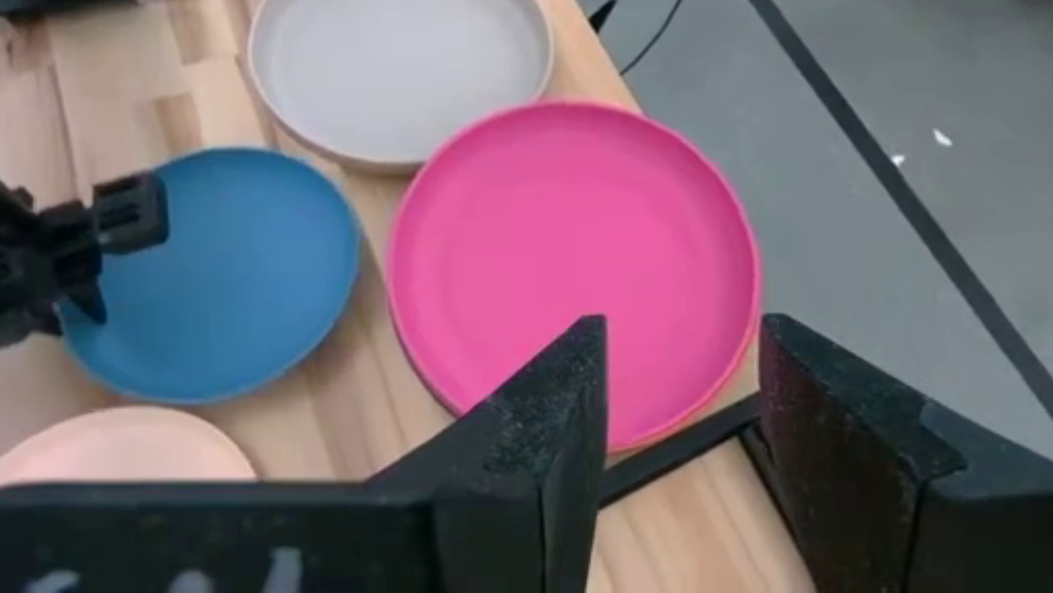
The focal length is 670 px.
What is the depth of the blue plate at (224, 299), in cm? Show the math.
Physical size ≈ 19.9 cm
Edge pixels: (141, 398), (302, 163)
Size in pixels = √((302 − 141)² + (398 − 163)²) = 285 px
Distance from the camera = focal length × physical size / size in pixels = 670 × 19.9 / 285 = 46.8 cm
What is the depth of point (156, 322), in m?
0.48
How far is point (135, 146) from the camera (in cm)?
55.1
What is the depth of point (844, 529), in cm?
7.4
